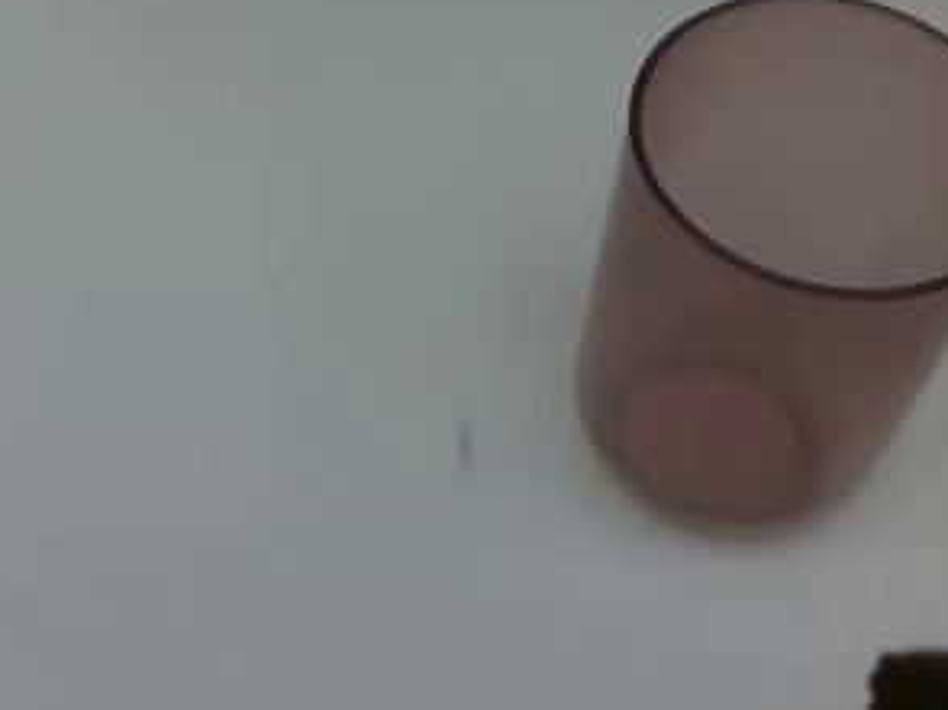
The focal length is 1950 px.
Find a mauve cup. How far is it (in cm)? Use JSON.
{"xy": [820, 198], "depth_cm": 37.7}
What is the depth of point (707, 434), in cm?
36.9
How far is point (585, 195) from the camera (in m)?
0.46
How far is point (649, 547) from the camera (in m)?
0.40
